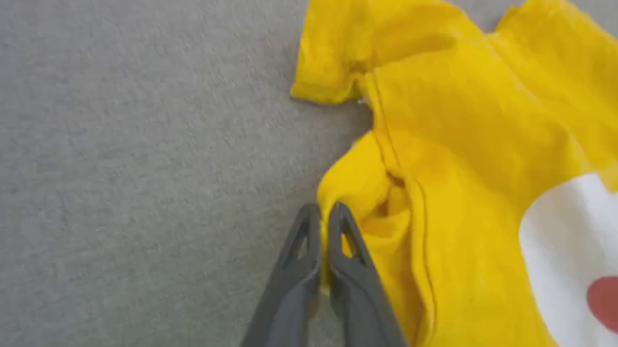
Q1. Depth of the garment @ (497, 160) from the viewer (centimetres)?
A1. 14.0 cm

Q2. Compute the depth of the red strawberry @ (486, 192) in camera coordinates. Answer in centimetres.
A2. I can't spot any red strawberry.

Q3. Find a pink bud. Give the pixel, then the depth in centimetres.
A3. I don't see the pink bud anywhere in the frame.

